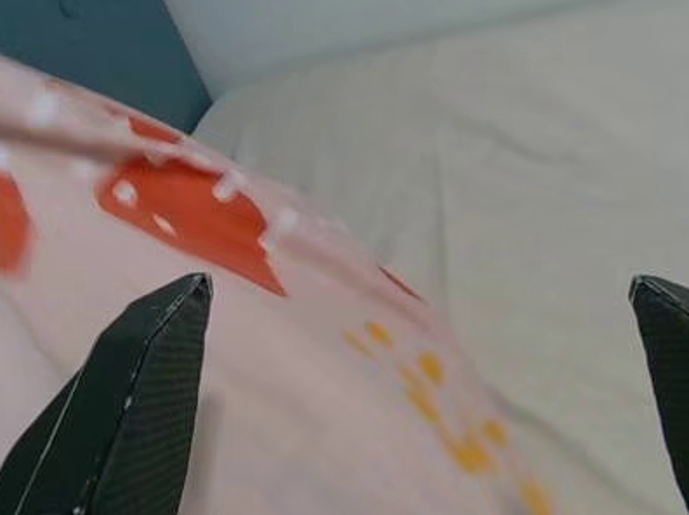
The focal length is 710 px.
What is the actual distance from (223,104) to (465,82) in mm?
387

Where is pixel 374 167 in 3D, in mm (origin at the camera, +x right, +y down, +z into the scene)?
(34, -104, 804)

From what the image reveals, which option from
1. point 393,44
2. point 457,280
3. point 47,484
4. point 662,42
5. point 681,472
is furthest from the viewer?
point 393,44

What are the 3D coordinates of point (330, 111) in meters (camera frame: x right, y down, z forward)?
(-0.019, -0.195, 0.929)

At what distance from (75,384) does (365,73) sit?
3.071ft

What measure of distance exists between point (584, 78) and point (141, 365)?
0.815 metres

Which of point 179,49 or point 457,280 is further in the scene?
point 179,49

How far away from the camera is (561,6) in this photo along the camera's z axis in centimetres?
92.9

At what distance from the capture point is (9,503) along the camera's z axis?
0.071 m

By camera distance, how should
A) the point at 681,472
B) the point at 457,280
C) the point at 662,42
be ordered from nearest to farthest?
the point at 681,472, the point at 457,280, the point at 662,42

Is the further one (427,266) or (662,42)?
(662,42)

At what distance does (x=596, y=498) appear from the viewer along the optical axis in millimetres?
426

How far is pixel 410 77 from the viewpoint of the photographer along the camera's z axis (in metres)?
0.927

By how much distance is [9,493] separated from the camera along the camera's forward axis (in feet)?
0.236

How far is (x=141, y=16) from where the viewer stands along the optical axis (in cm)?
97.8

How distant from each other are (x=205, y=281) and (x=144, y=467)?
0.127 feet

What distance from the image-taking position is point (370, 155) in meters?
0.824

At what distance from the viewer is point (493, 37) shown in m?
0.939

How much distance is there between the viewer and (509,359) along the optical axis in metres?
0.540

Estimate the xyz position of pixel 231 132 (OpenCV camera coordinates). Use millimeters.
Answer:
(-159, -177, 985)

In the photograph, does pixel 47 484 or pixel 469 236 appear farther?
pixel 469 236

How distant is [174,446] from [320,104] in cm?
88.8

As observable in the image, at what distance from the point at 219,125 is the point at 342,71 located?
196mm
